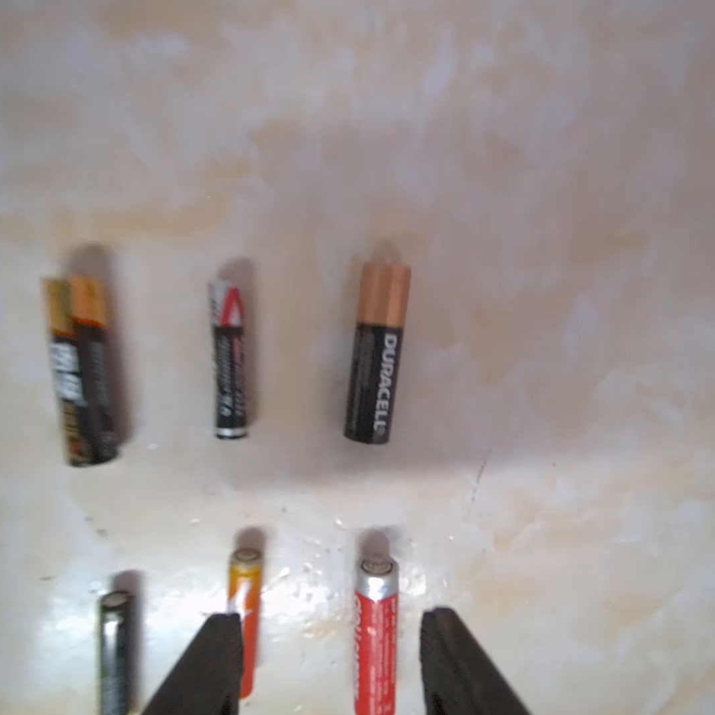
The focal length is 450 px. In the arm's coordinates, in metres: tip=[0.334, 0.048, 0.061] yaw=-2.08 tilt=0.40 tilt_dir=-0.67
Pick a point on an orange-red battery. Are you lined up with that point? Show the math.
Orange-red battery: pixel (249, 561)
Where the gripper would land: (318, 545)
Error right in the image ≈ -0.023 m
Error up in the image ≈ -0.002 m
Image right, in the arm's axes = (cos(yaw), sin(yaw)) = (cos(-2.08), sin(-2.08)) = (-0.487, -0.873)
Image up, in the arm's axes = (-sin(yaw), cos(yaw)) = (0.873, -0.487)
Move = error right × image right + error up × image up = -0.023 × (-0.487, -0.873) + (-0.002) × (0.873, -0.487) = (0.009, 0.021) m
Target = tip + move = (0.334, 0.048) + (0.009, 0.021) = (0.343, 0.069) m
Length of the move = √(0.009² + 0.021²) = 0.023 m
Lined up (within 0.02 m)? 0.023 ≥ 0.02, so no
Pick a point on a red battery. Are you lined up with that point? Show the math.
Red battery: pixel (377, 569)
Where the gripper would land: (318, 545)
Error right in the image ≈ 0.019 m
Error up in the image ≈ -0.007 m
Image right, in the arm's axes = (cos(yaw), sin(yaw)) = (cos(-2.08), sin(-2.08)) = (-0.487, -0.873)
Image up, in the arm's axes = (-sin(yaw), cos(yaw)) = (0.873, -0.487)
Move = error right × image right + error up × image up = 0.019 × (-0.487, -0.873) + (-0.007) × (0.873, -0.487) = (-0.015, -0.013) m
Target = tip + move = (0.334, 0.048) + (-0.015, -0.013) = (0.319, 0.035) m
Length of the move = √((-0.015)² + (-0.013)²) = 0.01985 m
Lined up (within 0.02 m)? 0.01985 < 0.02, so yes
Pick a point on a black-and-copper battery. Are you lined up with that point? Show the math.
Black-and-copper battery: pixel (386, 278)
Where the gripper would land: (318, 545)
Error right in the image ≈ 0.018 m
Error up in the image ≈ 0.079 m
Image right, in the arm's axes = (cos(yaw), sin(yaw)) = (cos(-2.08), sin(-2.08)) = (-0.487, -0.873)
Image up, in the arm's axes = (-sin(yaw), cos(yaw)) = (0.873, -0.487)
Move = error right × image right + error up × image up = 0.018 × (-0.487, -0.873) + 0.079 × (0.873, -0.487) = (0.060, -0.054) m
Target = tip + move = (0.334, 0.048) + (0.060, -0.054) = (0.394, -0.006) m
Length of the move = √(0.060² + (-0.054)²) = 0.081 m
Lined up (within 0.02 m)? 0.081 ≥ 0.02, so no
